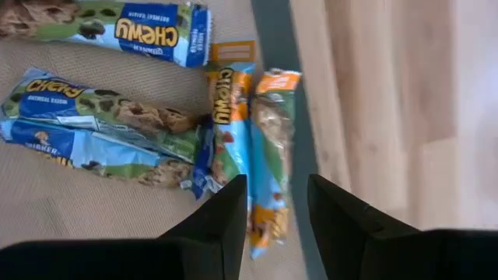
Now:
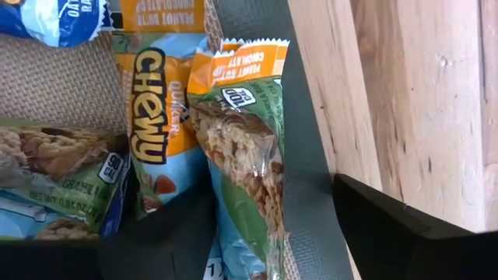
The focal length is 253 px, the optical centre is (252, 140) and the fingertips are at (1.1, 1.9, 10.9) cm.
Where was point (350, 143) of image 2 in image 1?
[328, 130]
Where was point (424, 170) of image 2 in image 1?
[370, 150]
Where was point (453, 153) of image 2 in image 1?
[385, 141]
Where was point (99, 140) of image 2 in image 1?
[193, 117]
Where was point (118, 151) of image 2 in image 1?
[202, 124]
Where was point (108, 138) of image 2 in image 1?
[196, 117]
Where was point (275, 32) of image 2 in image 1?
[292, 66]
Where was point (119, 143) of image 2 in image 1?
[202, 120]
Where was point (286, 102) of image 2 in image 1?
[295, 105]
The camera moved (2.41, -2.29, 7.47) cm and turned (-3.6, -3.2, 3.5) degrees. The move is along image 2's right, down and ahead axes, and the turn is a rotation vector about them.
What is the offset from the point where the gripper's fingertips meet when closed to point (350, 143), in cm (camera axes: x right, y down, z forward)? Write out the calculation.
Match in image 1: (328, 130)
Lens distortion: small
Without the rotation = (328, 130) rotated by (3.6, 3.2, -3.5) degrees = (343, 109)
Disparity in y = 109 - 143 = -34 px
Pixels from centre = 109 - 140 = -31 px
Depth = (focal length × move down - pixels from centre × move ahead) / disparity = (253 × (-2.29) - (-31) × 7.47) / (-34) = (-579.37 - (-231.57)) / (-34) = -347.8 / (-34) = 10.2 cm
Right of the camera = (x - centre x) × depth / focal length = (350 - 252) × 10.2 / 253 = 4.0 cm
Down from the camera = (y - centre y) × depth / focal length = (143 - 140) × 10.2 / 253 = 0.1 cm
Offset = (right, down, depth) - fingertips = (4.0, 0.1, 10.2) - (1.1, 1.9, 10.9) = (2.9, -1.8, -0.7) cm
Between the fingers? no
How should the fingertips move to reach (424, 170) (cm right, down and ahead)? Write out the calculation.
Match in image 1: (370, 150)
Lens distortion: small
Without the rotation = (370, 150) rotated by (3.6, 3.2, -3.5) degrees = (388, 126)
Disparity in y = 126 - 170 = -44 px
Pixels from centre = 126 - 140 = -14 px
Depth = (focal length × move down - pixels from centre × move ahead) / disparity = (253 × (-2.29) - (-14) × 7.47) / (-44) = (-579.37 - (-104.58)) / (-44) = -474.79 / (-44) = 10.8 cm
Right of the camera = (x - centre x) × depth / focal length = (424 - 252) × 10.8 / 253 = 7.3 cm
Down from the camera = (y - centre y) × depth / focal length = (170 - 140) × 10.8 / 253 = 1.3 cm
Offset = (right, down, depth) - fingertips = (7.3, 1.3, 10.8) - (1.1, 1.9, 10.9) = (6.2, -0.6, -0.1) cm
Between the fingers? no
